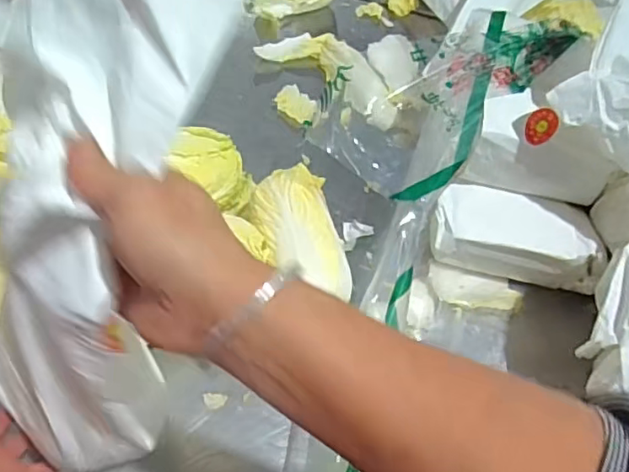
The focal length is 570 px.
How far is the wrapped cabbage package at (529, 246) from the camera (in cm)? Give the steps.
Endpoints: (431, 219), (607, 256)
Actual span ~ 19.5 cm
Span in pixels = sqrt((607 - 431)**2 + (256 - 219)**2) = 180 px
Distance = focal length * actual span / span in pixels = 570 * 19.5 / 180 = 61.8 cm
